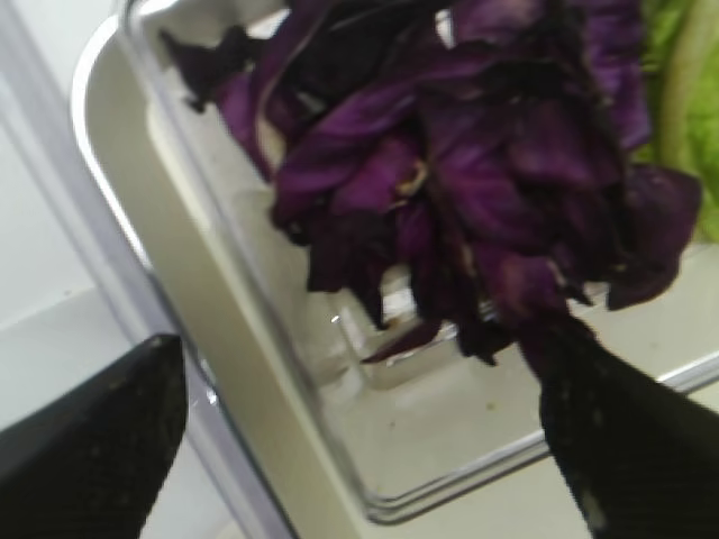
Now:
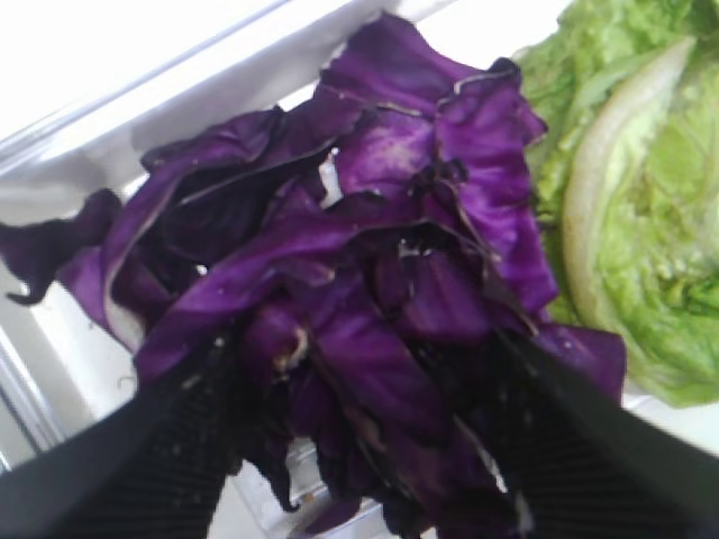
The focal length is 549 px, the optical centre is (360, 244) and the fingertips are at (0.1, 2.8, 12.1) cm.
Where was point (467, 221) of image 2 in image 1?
[586, 64]
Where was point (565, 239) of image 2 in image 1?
[667, 85]
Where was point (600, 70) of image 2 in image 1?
out of view
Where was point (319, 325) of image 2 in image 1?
[443, 151]
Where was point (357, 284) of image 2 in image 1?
[480, 117]
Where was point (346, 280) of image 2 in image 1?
[471, 111]
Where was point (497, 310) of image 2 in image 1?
[595, 149]
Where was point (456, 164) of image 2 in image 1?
[576, 12]
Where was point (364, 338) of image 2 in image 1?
[479, 167]
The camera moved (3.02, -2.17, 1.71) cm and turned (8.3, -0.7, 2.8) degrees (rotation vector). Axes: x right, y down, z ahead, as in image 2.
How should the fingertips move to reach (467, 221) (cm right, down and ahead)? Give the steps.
Same point in image 1: (586, 64)
Lens distortion: small
Corrected for the turn = (586, 64) rotated by (-8.3, 0.7, -2.8) degrees = (578, 138)
Shift in x = 578 - 467 = 111 px
Pixels from centre = 578 - 360 = 218 px
Depth = (focal length * move right - pixels from centre * move ahead) / shift = (549 * 3.02 - 218 * 1.71) / 111 = (1657.98 - 372.78) / 111 = 1285.2 / 111 = 11.6 cm
Right of the camera = (x - centre x) * depth / focal length = (467 - 360) * 11.6 / 549 = 2.3 cm
Down from the camera = (y - centre y) * depth / focal length = (221 - 244) * 11.6 / 549 = -0.5 cm
From the fingertips = (right, down, depth) - fingertips = (2.3, -0.5, 11.6) - (0.1, 2.8, 12.1) = (2.2, -3.3, -0.5) cm
Is that point where the fingertips would close? no
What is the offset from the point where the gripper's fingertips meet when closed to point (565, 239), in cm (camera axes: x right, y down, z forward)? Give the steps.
Same point in image 1: (667, 85)
Lens distortion: small
Corrected for the turn = (667, 85) rotated by (-8.3, 0.7, -2.8) degrees = (660, 153)
Shift in x = 660 - 565 = 95 px
Pixels from centre = 660 - 360 = 300 px
Depth = (focal length * move right - pixels from centre * move ahead) / shift = (549 * 3.02 - 300 * 1.71) / 95 = (1657.98 - 513) / 95 = 1144.98 / 95 = 12.1 cm
Right of the camera = (x - centre x) * depth / focal length = (565 - 360) * 12.1 / 549 = 4.5 cm
Down from the camera = (y - centre y) * depth / focal length = (239 - 244) * 12.1 / 549 = -0.1 cm
From the fingertips = (right, down, depth) - fingertips = (4.5, -0.1, 12.1) - (0.1, 2.8, 12.1) = (4.4, -2.9, 0.0) cm
Is that point where the fingertips would close? no
